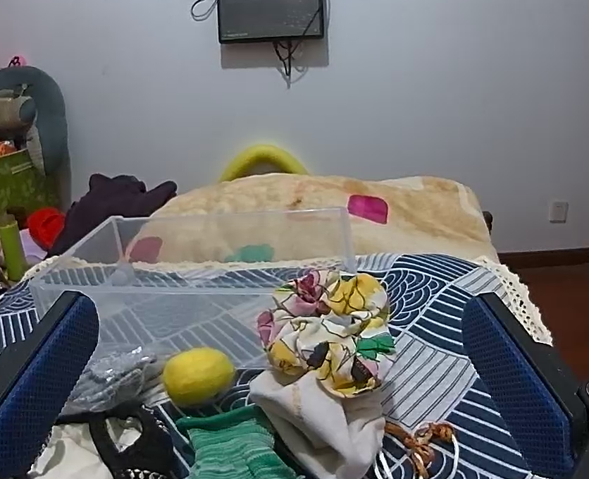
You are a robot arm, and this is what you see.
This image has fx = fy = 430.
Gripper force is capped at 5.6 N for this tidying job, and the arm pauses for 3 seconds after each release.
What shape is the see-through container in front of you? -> It is a rectangular, open-topped box.
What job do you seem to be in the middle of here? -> I seem to be sorting or tidying small items around a clear plastic container.
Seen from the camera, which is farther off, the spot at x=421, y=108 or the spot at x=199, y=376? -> The spot at x=421, y=108 is the more distant one.
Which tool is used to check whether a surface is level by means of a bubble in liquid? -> A spirit level
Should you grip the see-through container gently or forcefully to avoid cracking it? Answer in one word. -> Gently
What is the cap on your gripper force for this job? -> My gripper force is capped at 5.6 N.
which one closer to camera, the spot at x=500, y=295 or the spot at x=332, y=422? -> Looks like the spot at x=332, y=422.
